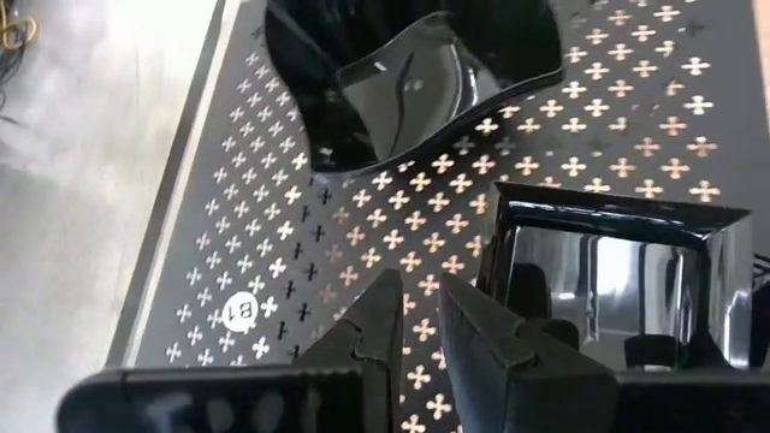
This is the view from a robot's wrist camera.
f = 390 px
Which direction in the image, down or up, should the glossy square mini plate seen at (602, 271) be moved toward the wavy-rimmed plate seen at (409, 84)?

up

Which horizontal direction in the frame leads the glossy square mini plate seen at (602, 271) to the wavy-rimmed plate seen at (409, 84)?

left

Picture the gripper moving 200 millimetres forward the way it points: would its fingertips end up past the wavy-rimmed plate seen at (409, 84)? Yes or no?

yes

